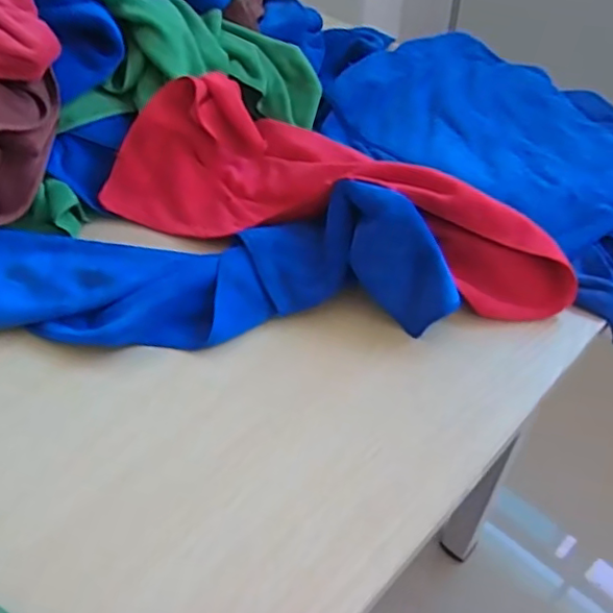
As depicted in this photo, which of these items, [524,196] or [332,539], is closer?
[332,539]

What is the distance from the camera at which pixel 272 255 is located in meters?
0.609

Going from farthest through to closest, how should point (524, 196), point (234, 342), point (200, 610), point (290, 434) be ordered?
point (524, 196), point (234, 342), point (290, 434), point (200, 610)

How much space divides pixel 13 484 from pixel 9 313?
16.3cm

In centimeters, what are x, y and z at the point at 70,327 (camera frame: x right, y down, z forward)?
(-21.6, 2.0, 57.7)

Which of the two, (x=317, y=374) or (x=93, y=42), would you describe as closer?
(x=317, y=374)

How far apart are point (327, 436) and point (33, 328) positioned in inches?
11.57

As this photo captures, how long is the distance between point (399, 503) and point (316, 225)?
27.6 centimetres

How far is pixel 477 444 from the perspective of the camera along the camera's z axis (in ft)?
1.669

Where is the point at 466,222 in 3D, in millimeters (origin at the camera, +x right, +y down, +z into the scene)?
(147, -77, 580)

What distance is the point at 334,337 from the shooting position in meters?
0.584

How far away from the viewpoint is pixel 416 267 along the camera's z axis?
54.6 cm

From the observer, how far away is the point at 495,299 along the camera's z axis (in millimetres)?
591

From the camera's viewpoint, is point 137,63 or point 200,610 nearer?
point 200,610

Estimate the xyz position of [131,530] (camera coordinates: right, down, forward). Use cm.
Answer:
(-12.8, 16.4, 46.3)

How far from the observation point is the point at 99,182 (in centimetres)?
71.8

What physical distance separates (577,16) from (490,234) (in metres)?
2.221

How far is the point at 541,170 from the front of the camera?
0.702 m

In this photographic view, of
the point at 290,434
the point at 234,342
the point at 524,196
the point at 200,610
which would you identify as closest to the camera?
the point at 200,610

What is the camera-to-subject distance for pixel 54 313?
583 millimetres

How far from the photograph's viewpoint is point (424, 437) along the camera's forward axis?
515 mm

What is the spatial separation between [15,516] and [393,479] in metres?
0.290

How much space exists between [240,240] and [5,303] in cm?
22.7
